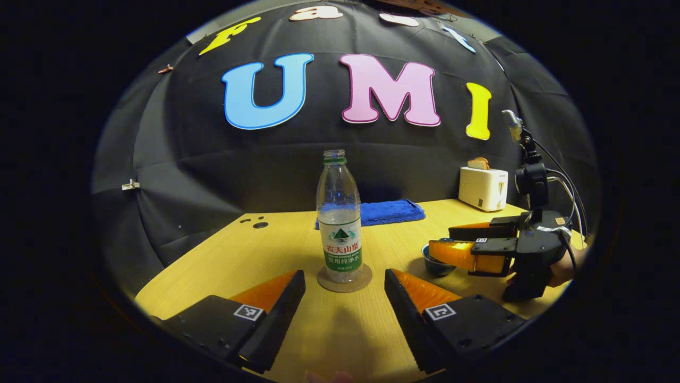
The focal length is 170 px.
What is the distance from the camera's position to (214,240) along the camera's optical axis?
15.40 inches

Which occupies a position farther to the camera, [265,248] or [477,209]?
[477,209]

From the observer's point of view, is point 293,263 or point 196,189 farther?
point 196,189

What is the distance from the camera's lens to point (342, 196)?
20.0 cm

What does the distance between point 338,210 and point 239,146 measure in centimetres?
46.4

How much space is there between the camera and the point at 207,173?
1.619 feet

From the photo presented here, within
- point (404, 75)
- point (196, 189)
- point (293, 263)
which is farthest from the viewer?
point (196, 189)

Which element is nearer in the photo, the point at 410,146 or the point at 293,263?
the point at 293,263

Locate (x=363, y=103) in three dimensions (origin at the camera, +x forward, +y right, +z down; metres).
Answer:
(0.432, 0.069, -0.302)

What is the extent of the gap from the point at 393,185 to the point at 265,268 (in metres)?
0.477

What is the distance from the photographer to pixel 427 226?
0.418 meters

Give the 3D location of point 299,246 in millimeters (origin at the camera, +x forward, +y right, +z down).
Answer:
(375, -95, 139)

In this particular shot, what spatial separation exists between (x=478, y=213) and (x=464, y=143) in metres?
0.306

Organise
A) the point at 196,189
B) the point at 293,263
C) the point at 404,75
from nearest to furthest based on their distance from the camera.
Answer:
the point at 293,263 < the point at 404,75 < the point at 196,189

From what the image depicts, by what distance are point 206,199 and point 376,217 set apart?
64.5 cm

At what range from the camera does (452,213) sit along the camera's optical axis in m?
0.477

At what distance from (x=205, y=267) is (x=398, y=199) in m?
0.633

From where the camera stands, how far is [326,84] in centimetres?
40.3

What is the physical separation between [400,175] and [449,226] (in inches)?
9.89

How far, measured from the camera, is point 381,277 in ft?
0.816

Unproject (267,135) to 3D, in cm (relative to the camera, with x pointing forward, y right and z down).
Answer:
(45.8, -22.1, -20.5)

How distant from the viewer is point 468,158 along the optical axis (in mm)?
529

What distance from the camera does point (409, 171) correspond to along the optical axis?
21.40 inches
